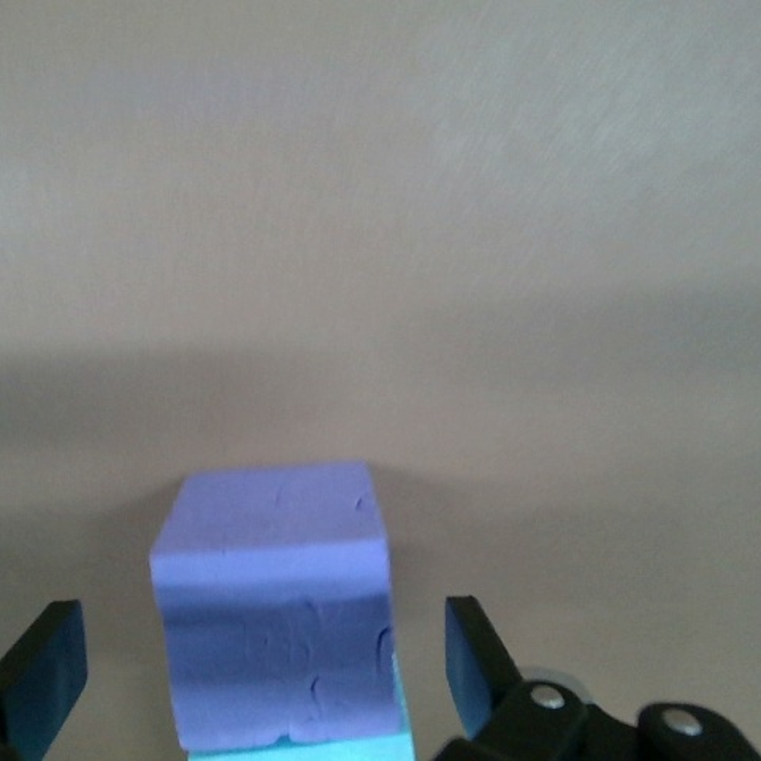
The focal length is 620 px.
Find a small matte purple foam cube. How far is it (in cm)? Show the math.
Pixel: (270, 555)
Edge pixels: (162, 616), (389, 595)
Apparent size = √((389 - 162)² + (616 - 595)²) = 228 px
True size ≈ 5.5 cm
Depth = focal length × true size / apparent size = 620 × 5.5 / 228 = 15.0 cm
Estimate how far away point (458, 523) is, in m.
0.215
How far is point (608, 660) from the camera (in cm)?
22.5
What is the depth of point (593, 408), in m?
0.206
